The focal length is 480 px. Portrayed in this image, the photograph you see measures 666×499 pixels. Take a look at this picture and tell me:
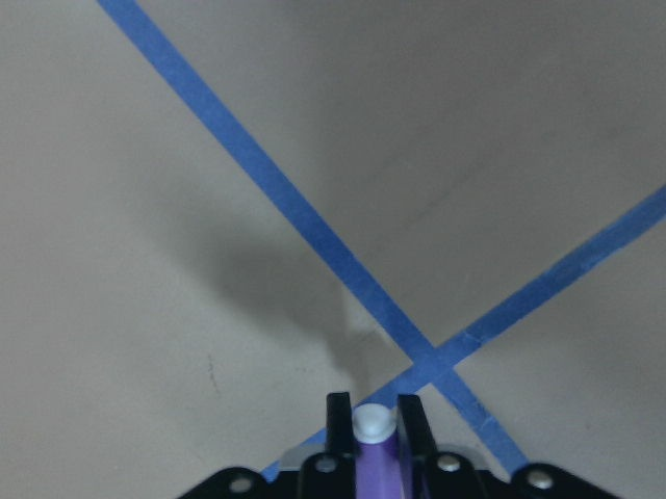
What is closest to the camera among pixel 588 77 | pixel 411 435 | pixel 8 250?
pixel 411 435

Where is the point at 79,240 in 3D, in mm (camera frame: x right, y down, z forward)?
(-97, -4, 184)

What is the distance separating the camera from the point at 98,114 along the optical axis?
172 mm

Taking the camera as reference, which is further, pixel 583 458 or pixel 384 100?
pixel 583 458

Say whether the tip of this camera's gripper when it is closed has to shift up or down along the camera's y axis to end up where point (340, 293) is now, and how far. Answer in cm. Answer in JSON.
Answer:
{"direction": "up", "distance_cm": 4.1}

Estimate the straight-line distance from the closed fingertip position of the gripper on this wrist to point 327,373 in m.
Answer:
0.035

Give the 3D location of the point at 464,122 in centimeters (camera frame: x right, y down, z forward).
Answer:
(4.4, -4.4, 16.5)

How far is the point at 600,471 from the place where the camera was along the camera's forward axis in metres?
0.193

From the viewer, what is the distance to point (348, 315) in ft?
0.603

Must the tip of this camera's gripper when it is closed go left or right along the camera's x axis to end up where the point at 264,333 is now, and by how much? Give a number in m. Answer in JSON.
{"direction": "left", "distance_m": 0.040}

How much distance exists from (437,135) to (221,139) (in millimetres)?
76

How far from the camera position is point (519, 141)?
16.6cm

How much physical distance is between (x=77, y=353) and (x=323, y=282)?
10.5 cm

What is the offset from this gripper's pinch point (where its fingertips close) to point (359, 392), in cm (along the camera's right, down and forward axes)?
(-0.3, -0.2, 3.1)

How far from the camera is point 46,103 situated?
172 mm

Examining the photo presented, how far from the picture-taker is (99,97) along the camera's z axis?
171 mm

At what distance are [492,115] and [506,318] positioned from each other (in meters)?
0.074

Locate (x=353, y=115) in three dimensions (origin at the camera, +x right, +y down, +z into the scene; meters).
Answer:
(0.006, -0.047, 0.167)

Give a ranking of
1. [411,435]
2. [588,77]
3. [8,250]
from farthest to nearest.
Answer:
[8,250], [588,77], [411,435]

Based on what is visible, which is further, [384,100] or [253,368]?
[253,368]

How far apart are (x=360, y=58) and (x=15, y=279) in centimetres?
15.6

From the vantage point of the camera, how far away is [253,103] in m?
0.168

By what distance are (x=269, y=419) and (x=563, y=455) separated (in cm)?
11.9

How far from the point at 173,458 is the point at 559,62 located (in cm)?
21.1

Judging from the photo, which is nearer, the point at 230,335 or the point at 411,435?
the point at 411,435

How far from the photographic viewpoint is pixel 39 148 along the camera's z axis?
176 mm

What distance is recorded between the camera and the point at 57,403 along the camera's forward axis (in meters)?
0.201
